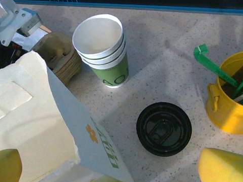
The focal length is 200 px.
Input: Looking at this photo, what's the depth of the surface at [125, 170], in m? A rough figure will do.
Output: approximately 0.31 m
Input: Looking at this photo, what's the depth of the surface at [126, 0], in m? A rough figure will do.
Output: approximately 0.56 m
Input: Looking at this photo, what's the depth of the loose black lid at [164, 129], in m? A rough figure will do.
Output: approximately 0.36 m
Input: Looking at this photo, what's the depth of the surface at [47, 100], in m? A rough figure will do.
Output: approximately 0.23 m
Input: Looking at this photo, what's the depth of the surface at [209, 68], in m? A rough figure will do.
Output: approximately 0.26 m
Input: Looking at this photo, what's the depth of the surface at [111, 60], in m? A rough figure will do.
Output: approximately 0.34 m
